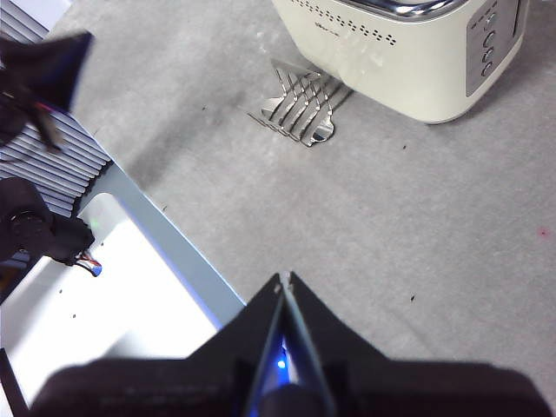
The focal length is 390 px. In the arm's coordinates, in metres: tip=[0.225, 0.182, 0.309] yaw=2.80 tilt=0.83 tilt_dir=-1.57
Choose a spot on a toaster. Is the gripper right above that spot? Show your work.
Toaster: at (417, 52)
Spot straight below the gripper: (388, 350)
Error right in the image ≈ 0.058 m
Error up in the image ≈ 0.216 m
Image right, in the arm's axes = (cos(yaw), sin(yaw)) = (cos(2.80), sin(2.80)) = (-0.942, 0.335)
Image up, in the arm's axes = (-sin(yaw), cos(yaw)) = (-0.335, -0.942)
Move = error right * image right + error up * image up = 0.058 * (-0.942, 0.335) + 0.216 * (-0.335, -0.942) = (-0.127, -0.184) m
Target = tip + move = (0.225, 0.182) + (-0.127, -0.184) = (0.098, -0.002) m
Distance to move = sqrt((-0.127)^2 + (-0.184)^2) = 0.224 m
Lined up (within 0.02 m)? 0.224 >= 0.02, so no
